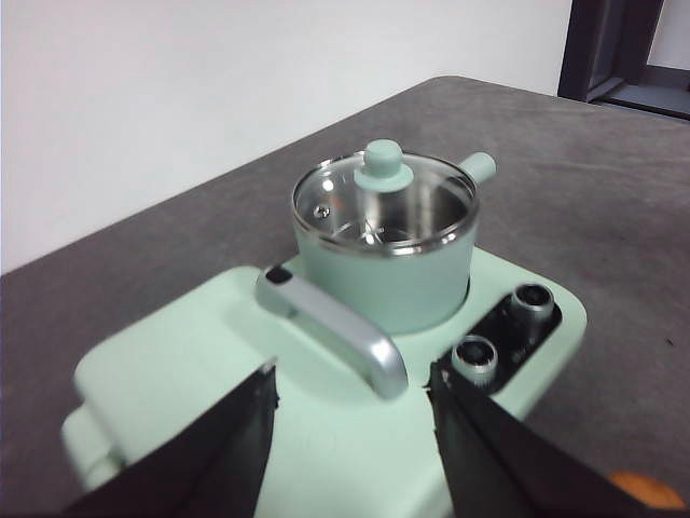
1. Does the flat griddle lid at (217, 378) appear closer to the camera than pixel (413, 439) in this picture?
nope
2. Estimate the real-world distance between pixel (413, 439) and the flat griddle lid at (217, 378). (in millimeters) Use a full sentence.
In the real scene, pixel (413, 439) and the flat griddle lid at (217, 378) are separated by 141 mm, point to point.
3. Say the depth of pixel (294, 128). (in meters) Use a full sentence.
Seen from the camera, pixel (294, 128) lies at a depth of 0.847 m.
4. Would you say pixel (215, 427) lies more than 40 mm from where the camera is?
yep
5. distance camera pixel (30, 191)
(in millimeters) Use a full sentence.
Pixel (30, 191) sits 591 mm from the camera.
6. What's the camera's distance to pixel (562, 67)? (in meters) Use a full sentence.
Along the camera's viewing axis, pixel (562, 67) is 1.512 m out.
